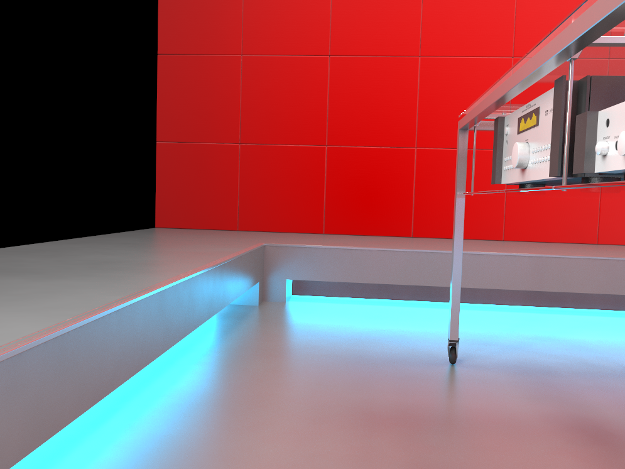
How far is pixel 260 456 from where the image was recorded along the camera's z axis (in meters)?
0.98

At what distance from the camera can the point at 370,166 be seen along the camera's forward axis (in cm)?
313

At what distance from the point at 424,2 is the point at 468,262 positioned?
1566mm

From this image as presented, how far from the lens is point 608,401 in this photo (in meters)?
1.30

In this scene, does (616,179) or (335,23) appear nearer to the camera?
(616,179)

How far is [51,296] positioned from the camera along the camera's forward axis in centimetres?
107

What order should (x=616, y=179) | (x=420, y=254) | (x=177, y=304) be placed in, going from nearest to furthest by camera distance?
(x=616, y=179), (x=177, y=304), (x=420, y=254)

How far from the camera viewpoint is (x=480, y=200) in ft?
10.1

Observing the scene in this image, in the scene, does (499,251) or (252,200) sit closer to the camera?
(499,251)

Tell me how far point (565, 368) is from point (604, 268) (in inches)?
34.9

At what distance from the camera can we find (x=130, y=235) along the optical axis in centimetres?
265

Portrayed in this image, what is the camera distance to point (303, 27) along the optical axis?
312 cm

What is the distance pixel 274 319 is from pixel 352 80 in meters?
1.61

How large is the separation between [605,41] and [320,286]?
195 centimetres

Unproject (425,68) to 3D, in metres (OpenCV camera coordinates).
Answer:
(0.62, -0.91, 3.07)

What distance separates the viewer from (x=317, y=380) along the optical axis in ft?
4.56

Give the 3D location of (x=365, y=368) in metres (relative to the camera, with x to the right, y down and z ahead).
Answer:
(0.14, 0.36, 1.51)

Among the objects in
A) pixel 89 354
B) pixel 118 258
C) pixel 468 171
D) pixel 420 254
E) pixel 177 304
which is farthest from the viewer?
pixel 468 171

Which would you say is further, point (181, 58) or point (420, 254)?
point (181, 58)

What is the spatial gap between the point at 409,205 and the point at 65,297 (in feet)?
7.57

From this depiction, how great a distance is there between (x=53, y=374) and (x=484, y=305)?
2.05 m

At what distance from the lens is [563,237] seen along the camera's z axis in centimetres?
305

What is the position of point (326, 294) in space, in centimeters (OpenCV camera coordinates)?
(7, 28, 259)
